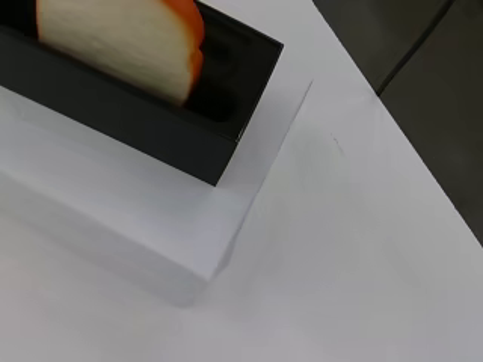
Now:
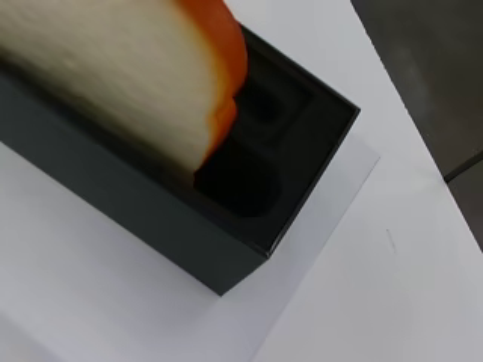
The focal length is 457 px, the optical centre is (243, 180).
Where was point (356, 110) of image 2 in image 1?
[281, 46]
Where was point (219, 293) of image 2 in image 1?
[213, 184]
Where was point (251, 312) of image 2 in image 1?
[236, 193]
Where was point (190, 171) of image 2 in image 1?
[181, 100]
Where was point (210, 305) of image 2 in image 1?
[207, 194]
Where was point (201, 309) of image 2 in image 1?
[203, 195]
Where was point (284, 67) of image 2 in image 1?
[228, 24]
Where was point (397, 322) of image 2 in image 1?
[349, 202]
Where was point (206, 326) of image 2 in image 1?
[208, 205]
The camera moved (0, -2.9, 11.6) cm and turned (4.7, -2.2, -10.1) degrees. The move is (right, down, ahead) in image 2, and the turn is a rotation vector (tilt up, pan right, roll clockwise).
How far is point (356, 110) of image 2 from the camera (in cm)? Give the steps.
In image 1: (281, 46)
Lens distortion: small
With the camera's turn undone = (281, 46) rotated by (-4.7, 2.2, 10.1) degrees = (317, 95)
Shift in x = 317 − 356 = -39 px
Pixels from centre = 317 − 243 = 74 px
Depth = (focal length × move right − pixels from centre × move ahead) ÷ shift = (457 × 0 − 74 × 11.6) ÷ (-39) = (0 − 858.4) ÷ (-39) = -858.4 ÷ (-39) = 22.0 cm
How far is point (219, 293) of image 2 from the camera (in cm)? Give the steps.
In image 1: (213, 184)
Lens distortion: small
With the camera's turn undone = (213, 184) rotated by (-4.7, 2.2, 10.1) degrees = (227, 218)
Shift in y = 218 − 293 = -75 px
Pixels from centre = 218 − 180 = 38 px
Depth = (focal length × move down − pixels from centre × move ahead) ÷ shift = (457 × (-2.9) − 38 × 11.6) ÷ (-75) = (-1325.3 − 440.8) ÷ (-75) = -1766.1 ÷ (-75) = 23.5 cm
